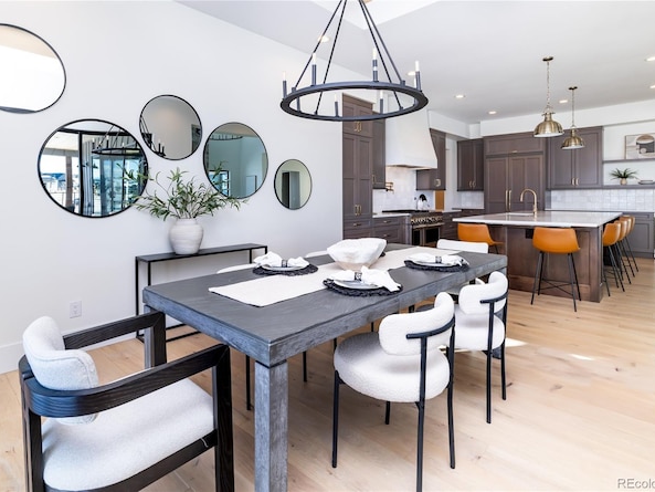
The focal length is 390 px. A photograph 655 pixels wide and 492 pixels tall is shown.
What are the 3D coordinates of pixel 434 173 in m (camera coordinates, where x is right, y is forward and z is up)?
(2.02, 7.23, 1.37)

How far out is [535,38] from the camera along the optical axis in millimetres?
3925

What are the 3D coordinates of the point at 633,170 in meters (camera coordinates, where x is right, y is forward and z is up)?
(5.55, 6.91, 1.36)

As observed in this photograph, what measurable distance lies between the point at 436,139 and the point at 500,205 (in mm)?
1846

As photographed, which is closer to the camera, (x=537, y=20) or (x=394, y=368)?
(x=394, y=368)

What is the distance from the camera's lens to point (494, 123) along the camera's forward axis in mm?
7924

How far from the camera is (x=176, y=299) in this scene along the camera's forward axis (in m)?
1.60

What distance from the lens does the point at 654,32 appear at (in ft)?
12.5

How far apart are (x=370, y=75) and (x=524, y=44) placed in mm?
1845

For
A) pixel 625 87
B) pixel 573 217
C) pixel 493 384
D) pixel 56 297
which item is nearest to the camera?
pixel 493 384

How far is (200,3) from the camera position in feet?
10.8

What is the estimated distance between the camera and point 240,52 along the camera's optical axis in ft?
12.4

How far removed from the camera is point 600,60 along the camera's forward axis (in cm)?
455

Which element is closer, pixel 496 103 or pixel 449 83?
pixel 449 83

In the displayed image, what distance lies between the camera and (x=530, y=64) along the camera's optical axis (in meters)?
4.71

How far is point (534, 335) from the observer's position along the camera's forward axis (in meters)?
3.12

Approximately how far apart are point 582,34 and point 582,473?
13.5 feet

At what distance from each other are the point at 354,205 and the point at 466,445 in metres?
3.64

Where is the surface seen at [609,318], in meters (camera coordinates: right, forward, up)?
(2.58, 3.50, -0.67)

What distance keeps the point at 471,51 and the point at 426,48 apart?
54cm

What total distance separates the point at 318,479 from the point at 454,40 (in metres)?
4.14

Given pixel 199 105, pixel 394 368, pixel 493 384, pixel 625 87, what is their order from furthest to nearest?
pixel 625 87, pixel 199 105, pixel 493 384, pixel 394 368
